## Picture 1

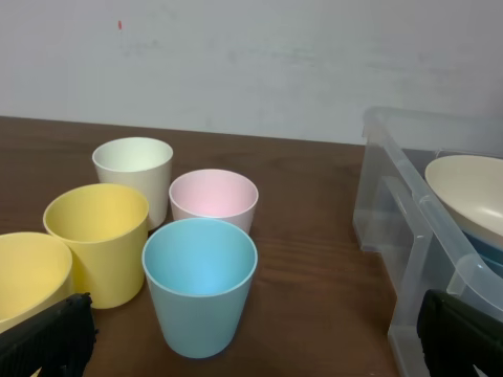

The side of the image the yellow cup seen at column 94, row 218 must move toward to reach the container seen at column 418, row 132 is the right.
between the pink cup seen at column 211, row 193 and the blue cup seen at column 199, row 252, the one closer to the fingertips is the blue cup.
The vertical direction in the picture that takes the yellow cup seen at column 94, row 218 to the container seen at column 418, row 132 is up.
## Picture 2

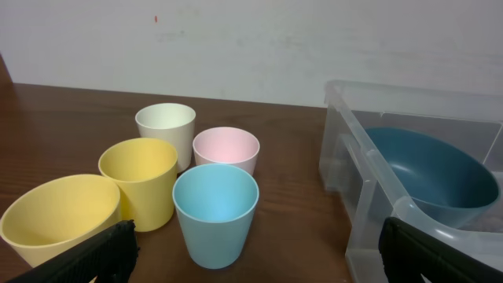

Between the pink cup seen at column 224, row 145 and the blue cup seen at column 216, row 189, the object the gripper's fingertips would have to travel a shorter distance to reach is the blue cup.
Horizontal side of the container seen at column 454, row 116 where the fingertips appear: left
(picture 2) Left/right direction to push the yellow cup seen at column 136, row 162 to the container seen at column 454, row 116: right.
